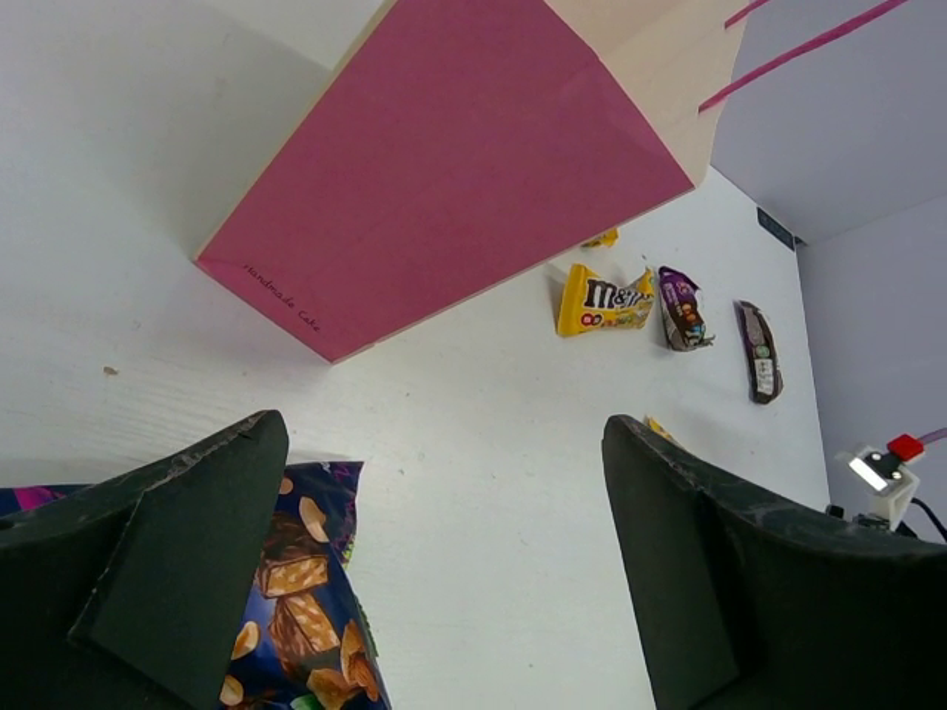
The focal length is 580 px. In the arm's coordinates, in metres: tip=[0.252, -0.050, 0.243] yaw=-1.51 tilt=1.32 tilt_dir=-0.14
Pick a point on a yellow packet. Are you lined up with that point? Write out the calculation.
Yellow packet: pixel (597, 303)
Spot straight below the gripper: (201, 506)
Error right in the picture ~ 0.301 m
Error up in the picture ~ 0.200 m
Picture right, in the arm's axes = (cos(yaw), sin(yaw)) = (cos(-1.51), sin(-1.51)) = (0.061, -0.998)
Picture up, in the arm's axes = (-sin(yaw), cos(yaw)) = (0.998, 0.061)
Move = error right * picture right + error up * picture up = 0.301 * (0.061, -0.998) + 0.200 * (0.998, 0.061) = (0.218, -0.288) m
Goal = tip + move = (0.252, -0.050) + (0.218, -0.288) = (0.470, -0.338) m
Length of the move = sqrt(0.218**2 + (-0.288)**2) = 0.361 m
Lined up (within 0.02 m)? 0.361 >= 0.02, so no
